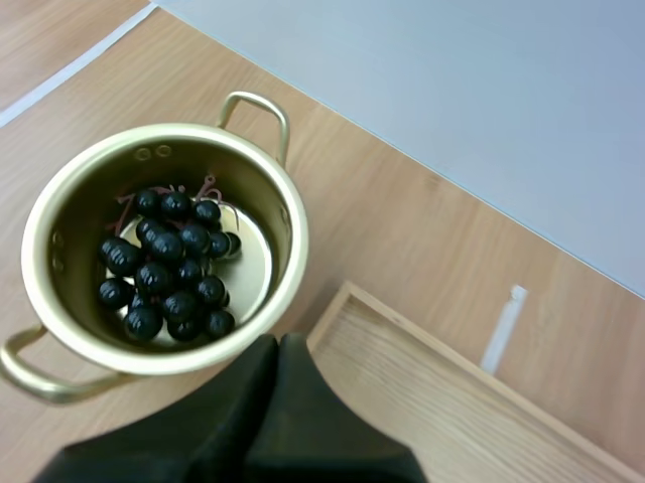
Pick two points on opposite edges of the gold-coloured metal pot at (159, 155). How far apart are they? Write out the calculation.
Real size ≈ 16.0 cm
Edges: (24, 280), (302, 208)
Size in pixels = sqrt((302 - 24)^2 + (280 - 208)^2) = 287 px
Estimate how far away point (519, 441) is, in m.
0.28
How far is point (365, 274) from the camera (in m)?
0.32
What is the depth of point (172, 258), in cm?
23.1
